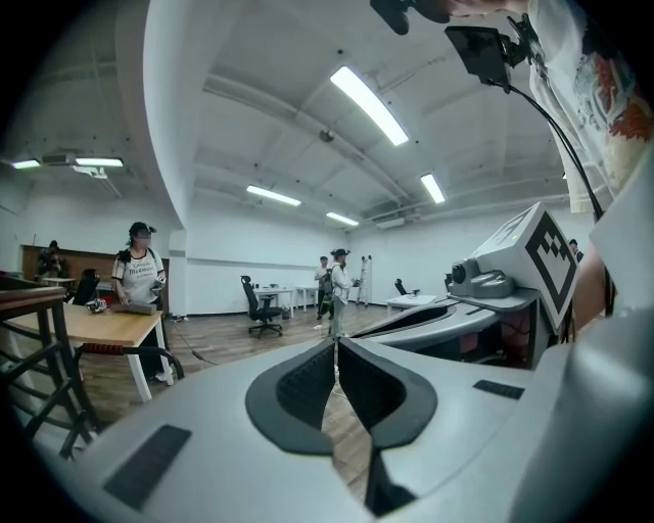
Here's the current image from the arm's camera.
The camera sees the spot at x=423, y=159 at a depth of 274 cm.
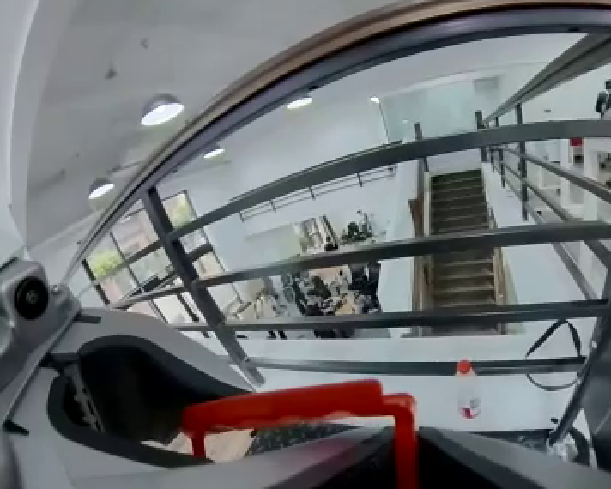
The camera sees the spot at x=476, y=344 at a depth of 72 cm.
